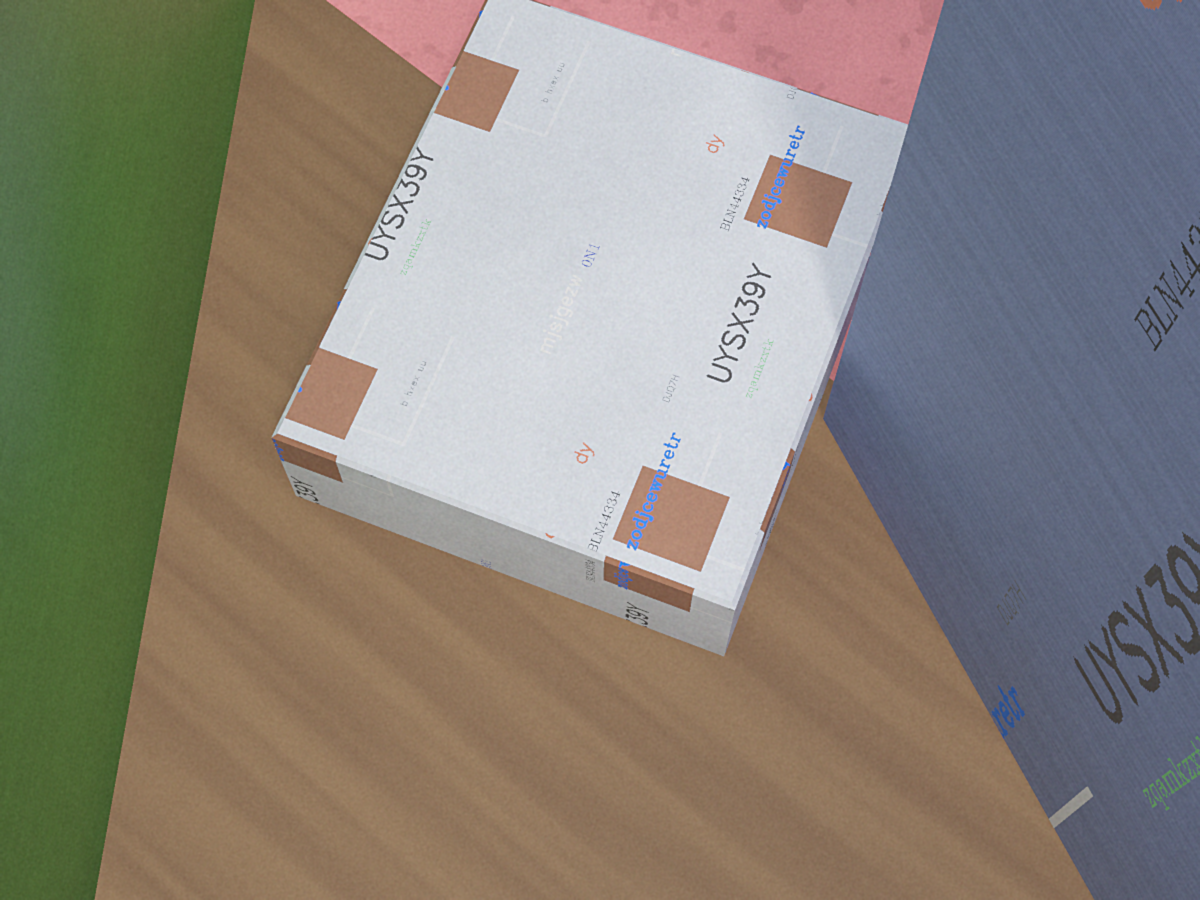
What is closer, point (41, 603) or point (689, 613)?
point (41, 603)

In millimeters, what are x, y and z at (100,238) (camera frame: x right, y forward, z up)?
(-71, 270, 30)

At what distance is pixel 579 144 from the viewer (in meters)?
0.311

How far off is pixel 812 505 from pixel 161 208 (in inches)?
4.56

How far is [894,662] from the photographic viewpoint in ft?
1.011

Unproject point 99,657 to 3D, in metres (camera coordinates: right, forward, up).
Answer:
(-0.075, 0.286, -0.031)

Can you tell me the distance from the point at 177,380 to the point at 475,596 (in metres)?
0.062

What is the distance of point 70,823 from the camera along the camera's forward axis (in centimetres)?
27.8

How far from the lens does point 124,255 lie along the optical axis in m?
0.283

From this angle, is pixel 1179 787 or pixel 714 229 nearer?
pixel 1179 787

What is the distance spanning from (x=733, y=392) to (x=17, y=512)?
0.358 feet

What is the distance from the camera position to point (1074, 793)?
0.923 ft

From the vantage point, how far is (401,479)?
0.952 ft

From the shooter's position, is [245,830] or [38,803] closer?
[38,803]

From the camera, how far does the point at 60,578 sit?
26.4cm

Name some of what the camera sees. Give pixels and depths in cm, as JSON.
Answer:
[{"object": "box", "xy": [596, 318], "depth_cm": 30.0}]

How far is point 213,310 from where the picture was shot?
33.1 centimetres

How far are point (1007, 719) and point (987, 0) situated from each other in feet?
0.436
